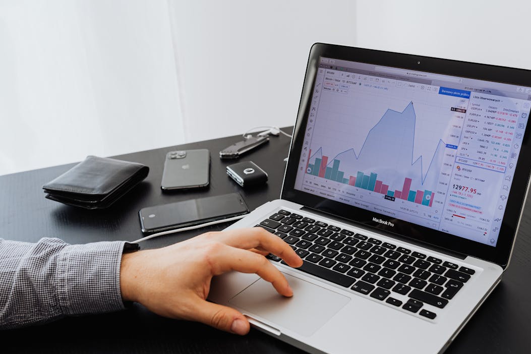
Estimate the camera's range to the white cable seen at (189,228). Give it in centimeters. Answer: Maybe 91.5 cm.
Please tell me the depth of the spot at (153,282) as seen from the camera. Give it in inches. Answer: 29.0 in from the camera.
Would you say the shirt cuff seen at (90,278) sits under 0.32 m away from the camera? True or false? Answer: false
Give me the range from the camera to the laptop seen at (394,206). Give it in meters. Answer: The camera is 0.851 m from the laptop seen at (394,206).
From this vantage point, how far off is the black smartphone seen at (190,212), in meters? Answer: The black smartphone seen at (190,212) sits about 0.940 m away.
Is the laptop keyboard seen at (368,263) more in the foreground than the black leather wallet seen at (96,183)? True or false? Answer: true
